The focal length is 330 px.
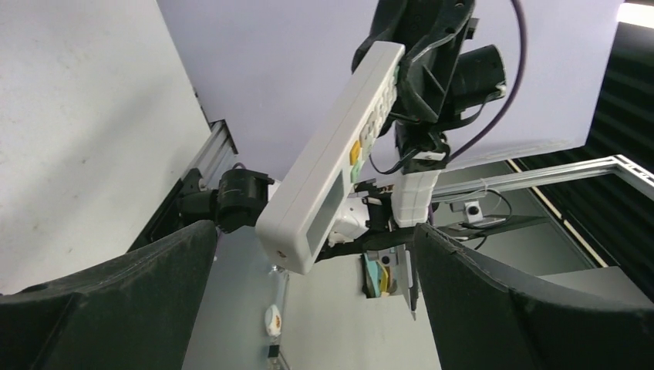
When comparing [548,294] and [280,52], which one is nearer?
[548,294]

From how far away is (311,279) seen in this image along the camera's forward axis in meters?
3.03

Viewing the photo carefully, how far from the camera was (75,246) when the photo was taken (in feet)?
1.14

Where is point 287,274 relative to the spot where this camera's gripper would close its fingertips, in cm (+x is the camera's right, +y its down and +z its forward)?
(-12.2, 27.1, 97.5)

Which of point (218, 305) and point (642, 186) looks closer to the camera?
point (218, 305)

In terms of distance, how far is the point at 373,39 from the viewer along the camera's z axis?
8.85 inches

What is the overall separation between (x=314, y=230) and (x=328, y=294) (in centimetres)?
288.8

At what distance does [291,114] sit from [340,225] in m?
0.35

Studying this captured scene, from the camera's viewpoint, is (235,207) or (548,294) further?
(235,207)

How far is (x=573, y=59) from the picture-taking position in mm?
778

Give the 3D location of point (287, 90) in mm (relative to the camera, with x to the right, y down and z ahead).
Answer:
(-86, -225, 761)

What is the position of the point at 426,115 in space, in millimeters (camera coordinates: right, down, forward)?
(76, -56, 251)

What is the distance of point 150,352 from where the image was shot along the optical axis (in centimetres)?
9.6

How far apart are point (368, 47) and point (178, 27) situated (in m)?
0.61

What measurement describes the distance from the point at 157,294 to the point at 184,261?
0.065 ft

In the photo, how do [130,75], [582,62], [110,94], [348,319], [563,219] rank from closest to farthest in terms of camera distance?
[110,94] < [130,75] < [582,62] < [348,319] < [563,219]

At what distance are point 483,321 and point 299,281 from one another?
120.71 inches

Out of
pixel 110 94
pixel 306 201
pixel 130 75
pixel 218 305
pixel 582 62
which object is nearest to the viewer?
pixel 306 201

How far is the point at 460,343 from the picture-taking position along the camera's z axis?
3.81 inches

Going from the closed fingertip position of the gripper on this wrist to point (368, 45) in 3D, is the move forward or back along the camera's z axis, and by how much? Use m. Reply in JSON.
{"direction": "forward", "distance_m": 0.067}

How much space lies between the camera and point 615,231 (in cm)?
262.5

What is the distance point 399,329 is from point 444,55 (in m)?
2.62

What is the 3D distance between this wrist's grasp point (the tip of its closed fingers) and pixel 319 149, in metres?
0.04

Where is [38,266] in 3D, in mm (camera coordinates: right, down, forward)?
(-266, 72, 306)

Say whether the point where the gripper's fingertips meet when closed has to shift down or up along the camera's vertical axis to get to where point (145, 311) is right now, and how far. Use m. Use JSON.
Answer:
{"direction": "down", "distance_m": 0.018}

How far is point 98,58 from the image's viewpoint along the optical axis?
0.42 meters

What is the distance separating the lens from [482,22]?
71.6 centimetres
